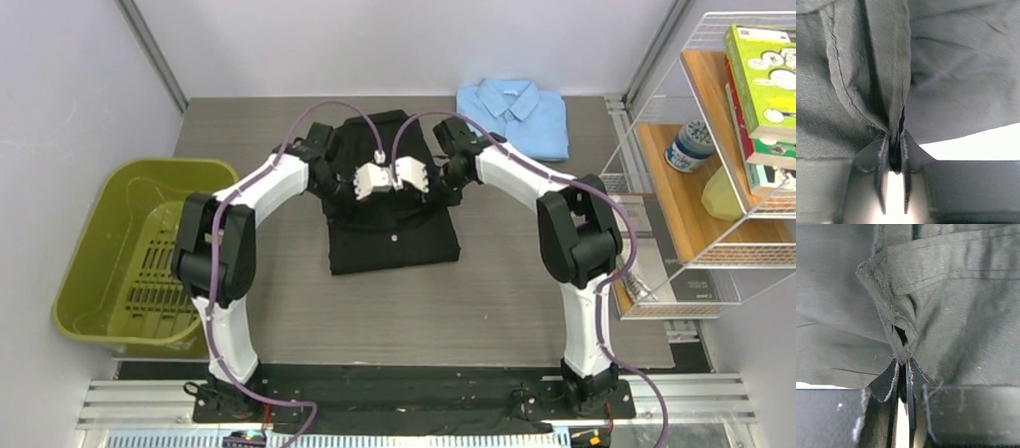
How much lateral travel brings the tool tip in line with the black cloth at <874, 60>, in millimeters? Use a full sentence. The off-center distance of the black cloth at <874, 60> from the gripper centerline is 16mm left.
Estimate how far from the lens the black cloth at <874, 60> is. Report lengths in millimeters. Use a full sentence. The depth of the black cloth at <874, 60> is 144mm.
